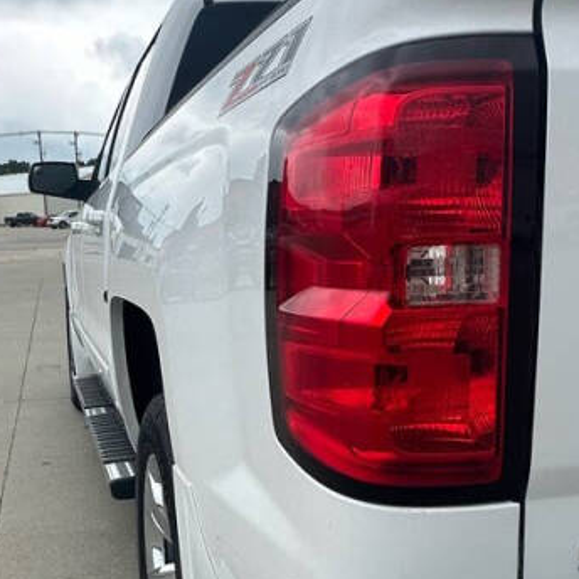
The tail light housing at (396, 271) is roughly 28 centimetres across.
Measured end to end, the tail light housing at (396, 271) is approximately 49 centimetres.
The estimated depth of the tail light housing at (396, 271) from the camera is 134 centimetres.
